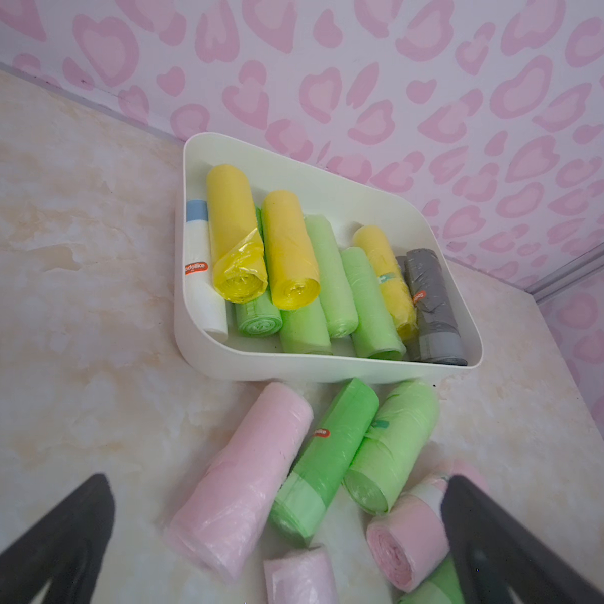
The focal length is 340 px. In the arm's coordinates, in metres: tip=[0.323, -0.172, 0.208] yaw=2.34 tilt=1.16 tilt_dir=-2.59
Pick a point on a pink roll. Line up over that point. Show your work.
Pink roll: at (243, 481)
Going straight down, the gripper lands at: (151, 537)
Error right in the image ≈ 0.050 m
Error up in the image ≈ 0.031 m
Image right, in the arm's axes = (cos(yaw), sin(yaw)) = (cos(2.34), sin(2.34)) = (-0.696, 0.718)
Image up, in the arm's axes = (-sin(yaw), cos(yaw)) = (-0.718, -0.696)
Move = error right * image right + error up * image up = 0.050 * (-0.696, 0.718) + 0.031 * (-0.718, -0.696) = (-0.057, 0.014) m
Target = tip + move = (0.323, -0.172) + (-0.057, 0.014) = (0.266, -0.158) m
Length of the move = sqrt((-0.057)^2 + 0.014^2) = 0.059 m
Lined up before moving (within 0.02 m)? 0.059 >= 0.02, so no
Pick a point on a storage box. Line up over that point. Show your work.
Storage box: at (274, 372)
Going straight down, the gripper lands at: (151, 537)
Error right in the image ≈ 0.074 m
Error up in the image ≈ 0.115 m
Image right, in the arm's axes = (cos(yaw), sin(yaw)) = (cos(2.34), sin(2.34)) = (-0.696, 0.718)
Image up, in the arm's axes = (-sin(yaw), cos(yaw)) = (-0.718, -0.696)
Move = error right * image right + error up * image up = 0.074 * (-0.696, 0.718) + 0.115 * (-0.718, -0.696) = (-0.134, -0.027) m
Target = tip + move = (0.323, -0.172) + (-0.134, -0.027) = (0.189, -0.199) m
Length of the move = sqrt((-0.134)^2 + (-0.027)^2) = 0.137 m
Lined up before moving (within 0.02 m)? 0.137 >= 0.02, so no
